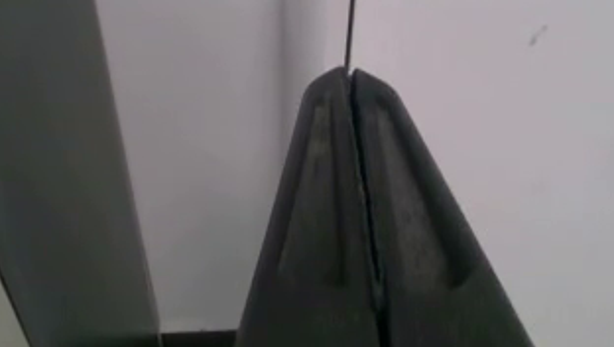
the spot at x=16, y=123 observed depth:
39.4 centimetres
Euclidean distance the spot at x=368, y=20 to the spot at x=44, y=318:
30.6 centimetres
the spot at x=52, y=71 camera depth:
45.8 centimetres
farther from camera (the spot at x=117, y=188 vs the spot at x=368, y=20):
the spot at x=117, y=188
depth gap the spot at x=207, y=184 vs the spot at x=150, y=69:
9.8 centimetres
